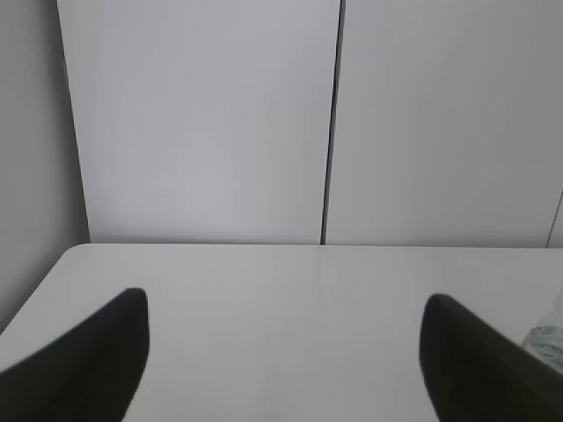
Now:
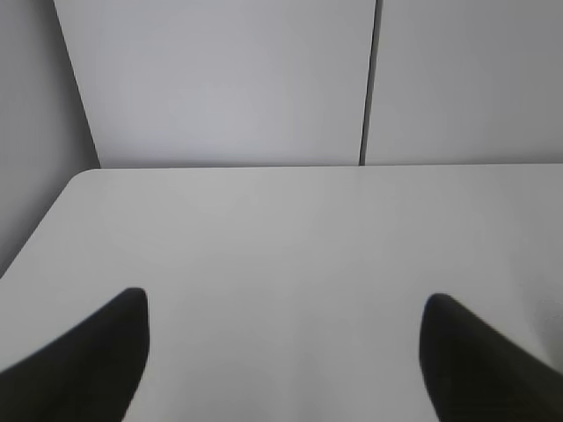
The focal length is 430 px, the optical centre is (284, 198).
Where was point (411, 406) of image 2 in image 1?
out of view
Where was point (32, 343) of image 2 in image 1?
hidden
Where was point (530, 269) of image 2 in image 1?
hidden
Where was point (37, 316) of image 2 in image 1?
hidden
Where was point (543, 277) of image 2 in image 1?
hidden
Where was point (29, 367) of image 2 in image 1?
on the gripper
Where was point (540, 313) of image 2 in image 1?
hidden
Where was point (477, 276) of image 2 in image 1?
hidden
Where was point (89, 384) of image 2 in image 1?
on the gripper
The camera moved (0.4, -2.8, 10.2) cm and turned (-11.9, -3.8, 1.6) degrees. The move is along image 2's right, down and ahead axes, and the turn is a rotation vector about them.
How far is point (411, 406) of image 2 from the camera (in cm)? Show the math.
Match in image 1: out of view, so can't triangulate
Depth ~ 34.4 cm
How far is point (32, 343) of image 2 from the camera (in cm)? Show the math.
Match in image 1: hidden, so can't triangulate
Depth ~ 40.0 cm
